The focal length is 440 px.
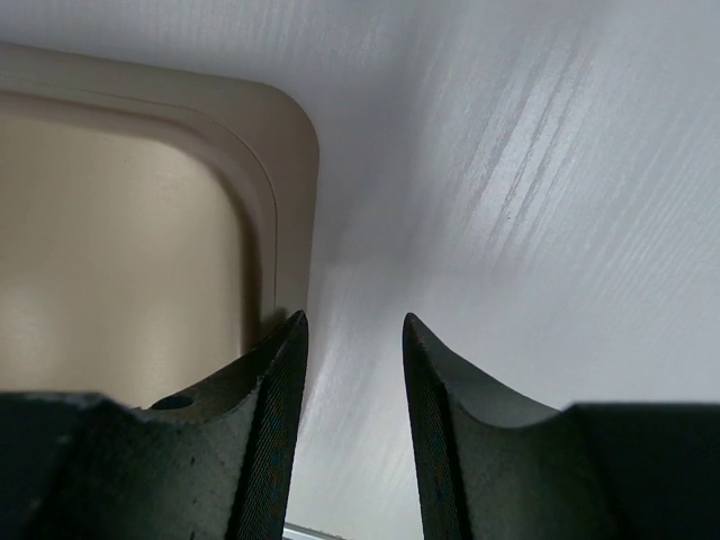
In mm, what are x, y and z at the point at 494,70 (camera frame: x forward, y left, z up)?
(131, -40, 60)

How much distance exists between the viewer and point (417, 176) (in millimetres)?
149

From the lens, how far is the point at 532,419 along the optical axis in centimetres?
6.7

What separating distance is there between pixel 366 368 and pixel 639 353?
11.0cm

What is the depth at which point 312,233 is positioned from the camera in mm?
160

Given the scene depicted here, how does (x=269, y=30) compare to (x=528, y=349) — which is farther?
(x=528, y=349)

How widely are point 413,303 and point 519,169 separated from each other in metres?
0.063

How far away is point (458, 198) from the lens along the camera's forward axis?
5.94 inches

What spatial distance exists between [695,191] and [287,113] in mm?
133

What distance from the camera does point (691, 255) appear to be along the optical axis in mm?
151

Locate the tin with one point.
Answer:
(111, 225)

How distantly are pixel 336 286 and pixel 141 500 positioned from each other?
130 mm

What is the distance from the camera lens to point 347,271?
0.170 m

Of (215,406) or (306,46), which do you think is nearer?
(215,406)

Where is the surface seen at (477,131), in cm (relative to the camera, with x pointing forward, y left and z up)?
(14.0, -3.7, 4.4)

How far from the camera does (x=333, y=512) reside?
0.809ft

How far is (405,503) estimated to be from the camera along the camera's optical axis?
23.5cm

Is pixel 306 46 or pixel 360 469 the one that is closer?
pixel 306 46
